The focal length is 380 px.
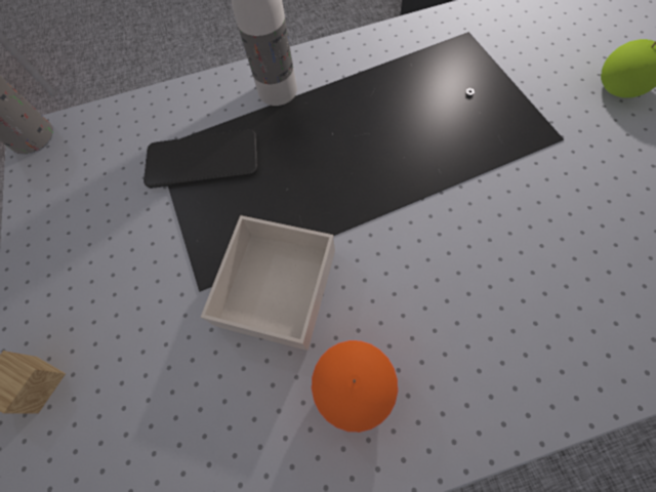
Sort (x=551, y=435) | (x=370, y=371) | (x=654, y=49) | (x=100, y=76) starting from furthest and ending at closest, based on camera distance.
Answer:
(x=100, y=76)
(x=654, y=49)
(x=551, y=435)
(x=370, y=371)

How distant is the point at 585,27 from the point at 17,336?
35.58 inches

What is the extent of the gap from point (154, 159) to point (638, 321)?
62.5 cm

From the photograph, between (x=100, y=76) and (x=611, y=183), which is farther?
(x=100, y=76)

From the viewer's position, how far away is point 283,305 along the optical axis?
17.34 inches

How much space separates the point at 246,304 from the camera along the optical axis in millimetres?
444

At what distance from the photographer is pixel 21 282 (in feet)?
1.57

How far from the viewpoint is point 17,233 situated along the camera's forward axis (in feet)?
1.67

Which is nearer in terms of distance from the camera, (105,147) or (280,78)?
(280,78)

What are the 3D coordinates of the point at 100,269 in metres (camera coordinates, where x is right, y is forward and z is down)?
(-0.286, 0.480, 0.029)

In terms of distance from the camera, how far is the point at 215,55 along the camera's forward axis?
1.55 meters

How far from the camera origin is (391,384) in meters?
0.34

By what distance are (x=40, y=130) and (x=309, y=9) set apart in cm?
140.4

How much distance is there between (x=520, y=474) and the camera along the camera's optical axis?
904 millimetres

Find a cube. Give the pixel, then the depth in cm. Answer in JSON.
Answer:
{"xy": [26, 382], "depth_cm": 38.5}

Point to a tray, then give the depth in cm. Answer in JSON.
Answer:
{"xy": [271, 282], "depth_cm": 45.3}

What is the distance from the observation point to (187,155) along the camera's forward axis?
531mm

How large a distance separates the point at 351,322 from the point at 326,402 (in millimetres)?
111

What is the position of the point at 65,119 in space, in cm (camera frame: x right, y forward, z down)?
(-40.5, 58.7, -19.5)
